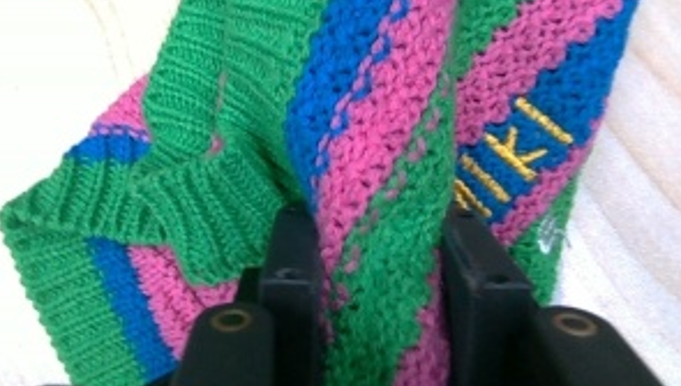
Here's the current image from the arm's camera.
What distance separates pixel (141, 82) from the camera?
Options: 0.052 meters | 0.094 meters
0.094 meters
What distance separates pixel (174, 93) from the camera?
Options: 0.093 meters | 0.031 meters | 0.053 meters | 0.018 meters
0.093 meters
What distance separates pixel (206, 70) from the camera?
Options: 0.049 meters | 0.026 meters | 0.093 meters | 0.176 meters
0.093 meters
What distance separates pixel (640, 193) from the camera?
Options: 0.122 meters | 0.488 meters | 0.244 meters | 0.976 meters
0.122 meters
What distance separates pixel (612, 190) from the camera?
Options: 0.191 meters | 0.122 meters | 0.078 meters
0.122 meters
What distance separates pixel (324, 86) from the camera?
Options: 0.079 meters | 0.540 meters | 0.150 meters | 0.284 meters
0.079 meters
